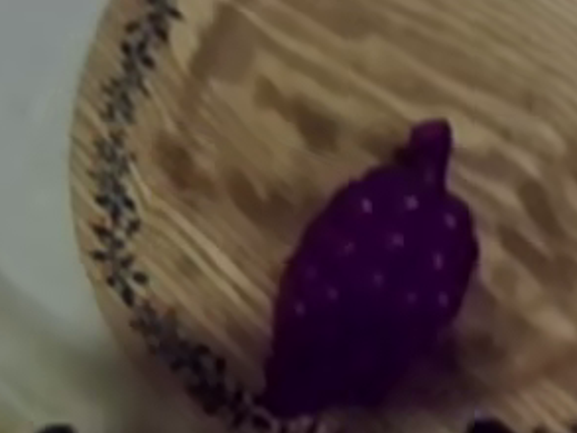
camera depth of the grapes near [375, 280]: 32.7 centimeters
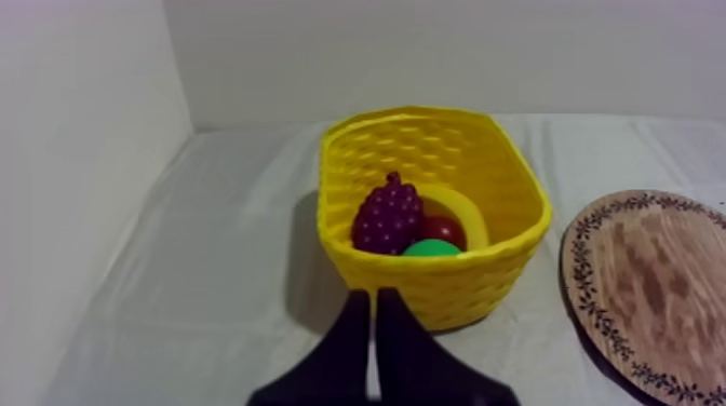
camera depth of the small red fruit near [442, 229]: 38.9 centimeters
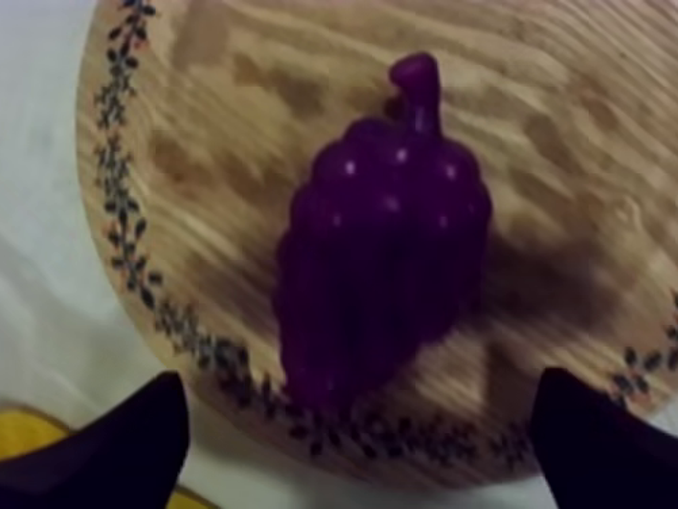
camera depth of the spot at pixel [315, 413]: 23.4 centimeters
